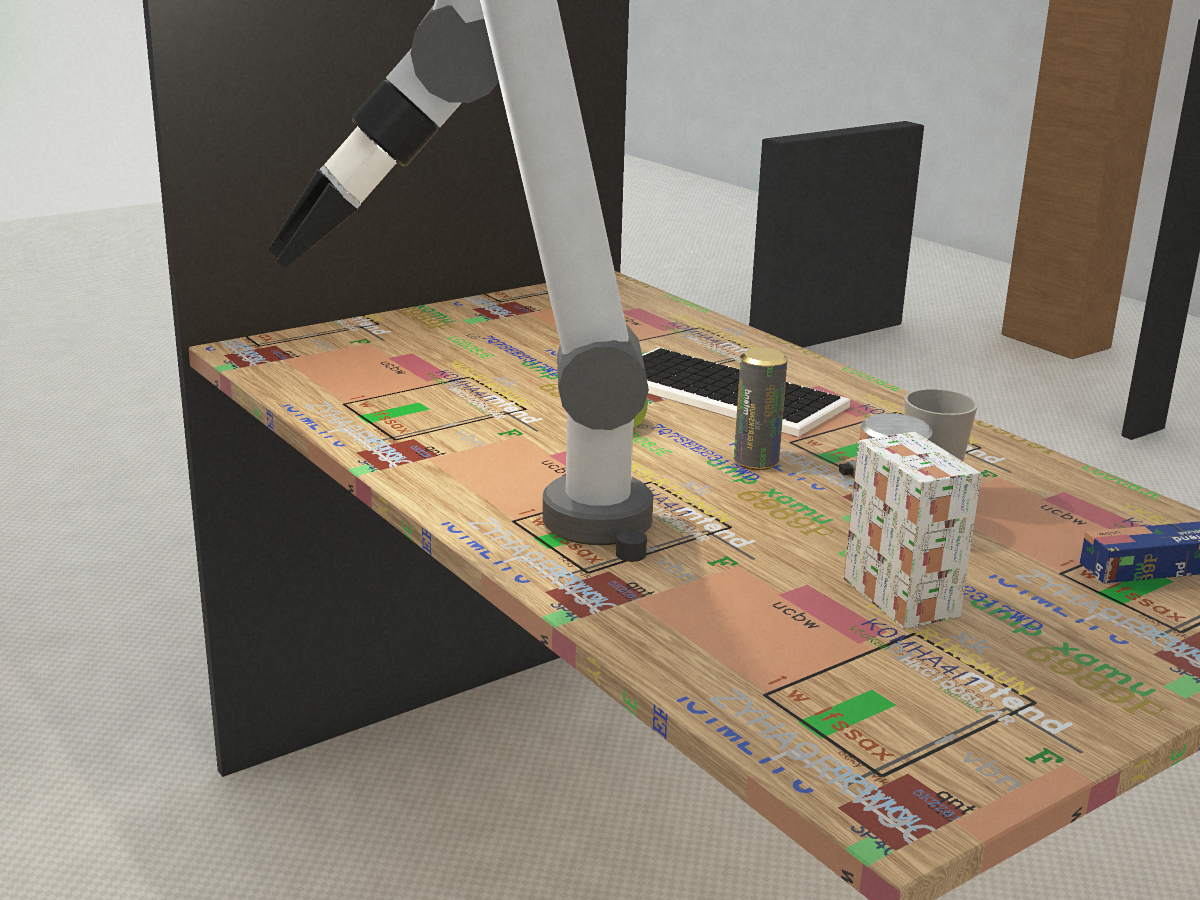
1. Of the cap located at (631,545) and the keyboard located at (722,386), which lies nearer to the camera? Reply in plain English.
The cap is in front.
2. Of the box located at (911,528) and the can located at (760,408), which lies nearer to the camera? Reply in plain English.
The box is in front.
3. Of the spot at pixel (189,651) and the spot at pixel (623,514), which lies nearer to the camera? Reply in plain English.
The spot at pixel (623,514) is in front.
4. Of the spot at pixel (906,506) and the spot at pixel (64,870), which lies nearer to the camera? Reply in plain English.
The spot at pixel (906,506) is in front.
